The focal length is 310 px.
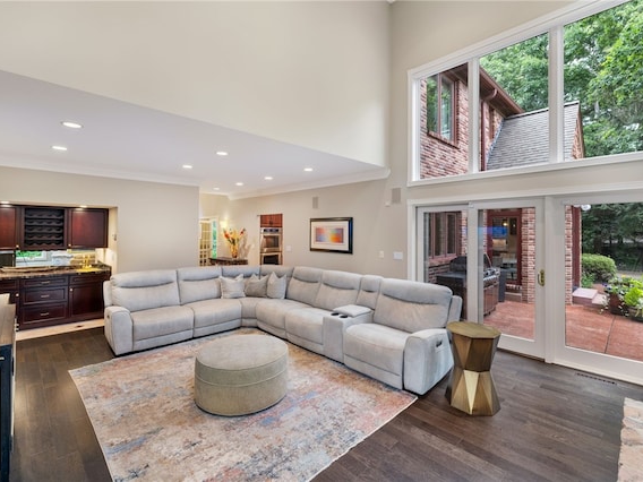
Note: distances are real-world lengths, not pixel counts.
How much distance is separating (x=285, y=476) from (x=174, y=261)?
206 inches

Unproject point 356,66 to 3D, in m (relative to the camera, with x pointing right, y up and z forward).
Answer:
(0.51, 2.58, 4.62)

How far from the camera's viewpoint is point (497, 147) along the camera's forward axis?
4352 millimetres

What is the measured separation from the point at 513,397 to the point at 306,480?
7.16 ft

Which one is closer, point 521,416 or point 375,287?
point 521,416

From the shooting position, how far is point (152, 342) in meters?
4.10

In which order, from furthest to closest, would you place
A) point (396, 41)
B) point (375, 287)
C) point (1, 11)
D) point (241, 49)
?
point (396, 41), point (375, 287), point (241, 49), point (1, 11)

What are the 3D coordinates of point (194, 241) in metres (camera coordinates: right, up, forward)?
(-2.67, -0.01, 6.58)

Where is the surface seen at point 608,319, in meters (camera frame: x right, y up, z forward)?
(3.24, -0.89, 3.55)

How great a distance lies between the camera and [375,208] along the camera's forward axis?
211 inches

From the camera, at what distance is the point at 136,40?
2.64 m

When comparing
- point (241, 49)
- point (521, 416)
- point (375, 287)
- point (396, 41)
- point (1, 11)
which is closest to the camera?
point (1, 11)

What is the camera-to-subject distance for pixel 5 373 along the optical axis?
1.74 metres

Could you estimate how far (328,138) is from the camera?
4164 millimetres

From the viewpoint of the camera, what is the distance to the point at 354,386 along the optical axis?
3.18 metres

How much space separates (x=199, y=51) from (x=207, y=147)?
115 centimetres

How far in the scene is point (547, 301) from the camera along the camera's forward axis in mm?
3799

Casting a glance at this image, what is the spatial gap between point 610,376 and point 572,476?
6.70 ft

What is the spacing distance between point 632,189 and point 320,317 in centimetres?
367

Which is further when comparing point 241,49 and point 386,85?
point 386,85

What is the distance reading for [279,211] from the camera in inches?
285

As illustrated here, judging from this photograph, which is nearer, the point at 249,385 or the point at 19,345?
the point at 249,385

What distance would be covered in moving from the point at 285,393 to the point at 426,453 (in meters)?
1.30
